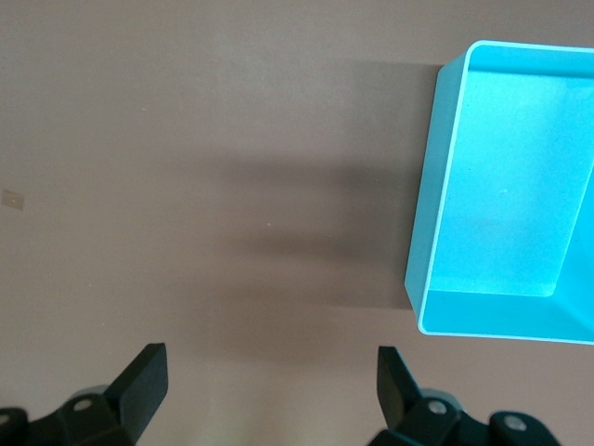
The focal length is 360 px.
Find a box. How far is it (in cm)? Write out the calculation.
Pixel: (445, 186)
Opposite edges: (497, 337), (516, 43)
Size in pixels = √((516 - 497)² + (337 - 43)²) = 295 px
Real size ≈ 32.4 cm
Depth = focal length × real size / size in pixels = 360 × 32.4 / 295 = 39.5 cm
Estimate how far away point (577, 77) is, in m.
0.438
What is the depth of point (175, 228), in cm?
49.9
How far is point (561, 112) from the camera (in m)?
0.451
